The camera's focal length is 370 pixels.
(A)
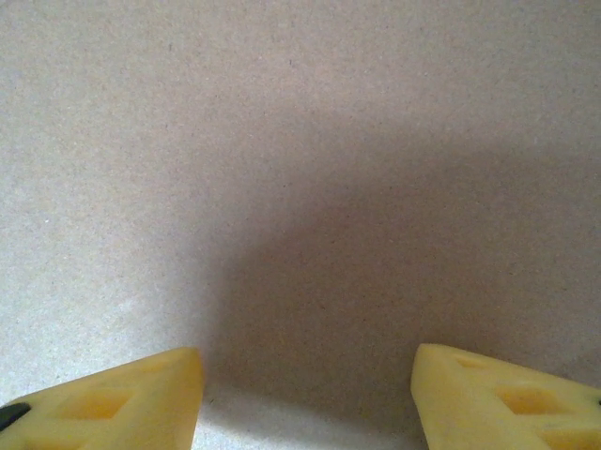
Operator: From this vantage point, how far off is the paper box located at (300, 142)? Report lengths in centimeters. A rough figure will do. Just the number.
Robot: 10
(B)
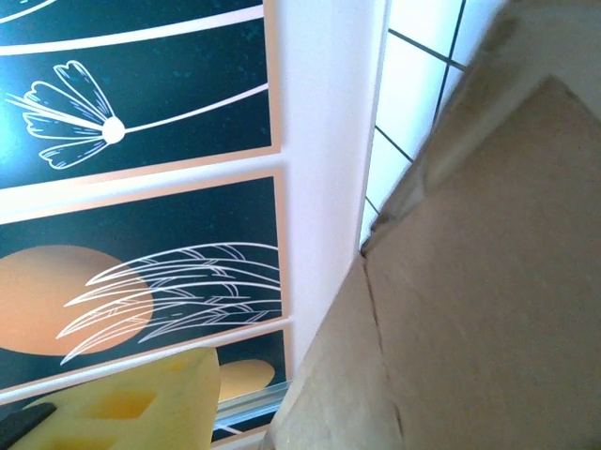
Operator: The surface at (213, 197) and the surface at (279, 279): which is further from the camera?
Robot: surface at (279, 279)
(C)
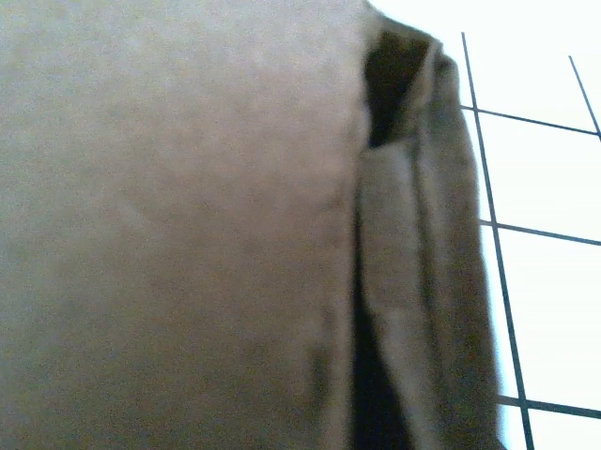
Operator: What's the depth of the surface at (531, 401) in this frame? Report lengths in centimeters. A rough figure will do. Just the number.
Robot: 18
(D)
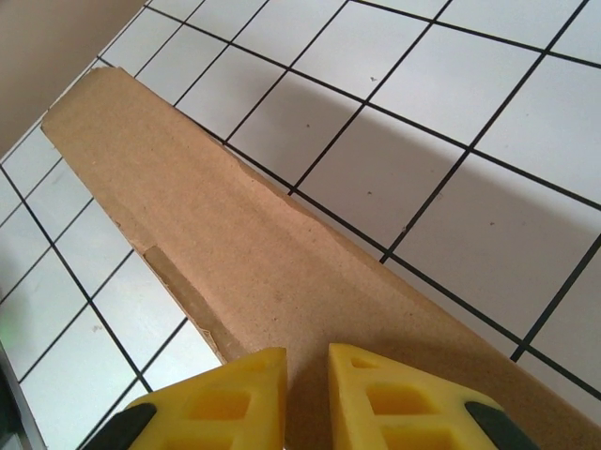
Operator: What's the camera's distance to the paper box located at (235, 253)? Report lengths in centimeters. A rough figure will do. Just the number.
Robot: 13
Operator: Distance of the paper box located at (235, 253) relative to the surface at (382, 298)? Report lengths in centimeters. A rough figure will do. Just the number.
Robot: 5
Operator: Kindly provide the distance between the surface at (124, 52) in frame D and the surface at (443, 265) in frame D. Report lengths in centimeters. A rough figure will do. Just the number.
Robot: 49
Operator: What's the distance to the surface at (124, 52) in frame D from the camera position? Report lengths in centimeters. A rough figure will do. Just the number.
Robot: 50
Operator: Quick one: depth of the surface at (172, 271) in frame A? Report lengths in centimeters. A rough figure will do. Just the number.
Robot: 11
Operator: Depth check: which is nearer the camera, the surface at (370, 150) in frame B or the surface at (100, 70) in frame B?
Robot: surface at (100, 70) in frame B
